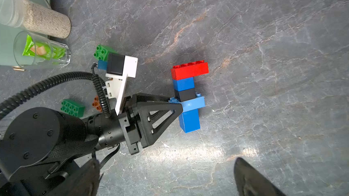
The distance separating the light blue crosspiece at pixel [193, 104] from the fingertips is 16.8 cm.
